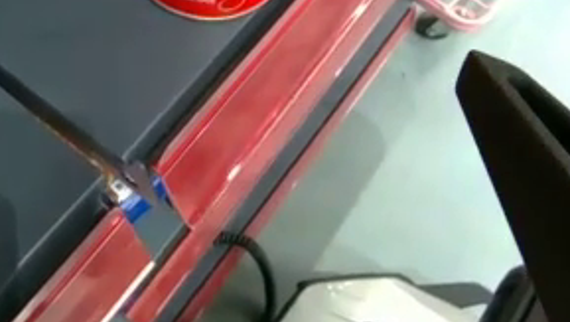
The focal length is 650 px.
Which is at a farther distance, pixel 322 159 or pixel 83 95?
pixel 322 159

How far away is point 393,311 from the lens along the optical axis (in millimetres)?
993

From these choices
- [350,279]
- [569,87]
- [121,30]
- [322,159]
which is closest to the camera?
[121,30]

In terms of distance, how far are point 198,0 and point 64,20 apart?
52mm

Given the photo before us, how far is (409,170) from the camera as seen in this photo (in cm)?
129.9

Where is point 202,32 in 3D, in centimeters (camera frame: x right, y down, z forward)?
(-3.2, -4.9, 24.5)

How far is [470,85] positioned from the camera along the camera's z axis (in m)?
0.132

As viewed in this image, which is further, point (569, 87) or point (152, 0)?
point (569, 87)

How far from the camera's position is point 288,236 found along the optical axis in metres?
1.179

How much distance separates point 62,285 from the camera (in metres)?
0.204

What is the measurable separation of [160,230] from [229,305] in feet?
2.840

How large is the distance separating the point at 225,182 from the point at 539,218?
0.167 metres

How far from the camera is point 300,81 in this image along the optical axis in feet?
0.953

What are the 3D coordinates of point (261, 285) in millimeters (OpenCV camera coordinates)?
(-43, 204, 1104)

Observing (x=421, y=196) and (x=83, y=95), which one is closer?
(x=83, y=95)

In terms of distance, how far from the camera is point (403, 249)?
122.9 cm

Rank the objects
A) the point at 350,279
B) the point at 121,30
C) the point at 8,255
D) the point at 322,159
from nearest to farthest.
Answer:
the point at 8,255 < the point at 121,30 < the point at 350,279 < the point at 322,159

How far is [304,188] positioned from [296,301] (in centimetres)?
30.1

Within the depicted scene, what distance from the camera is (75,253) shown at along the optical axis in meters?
0.208

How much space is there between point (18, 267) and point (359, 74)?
3.761 ft

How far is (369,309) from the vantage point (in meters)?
0.984

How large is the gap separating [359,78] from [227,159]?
1.060m

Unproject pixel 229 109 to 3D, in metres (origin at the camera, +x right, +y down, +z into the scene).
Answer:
(-0.021, -0.019, 0.249)
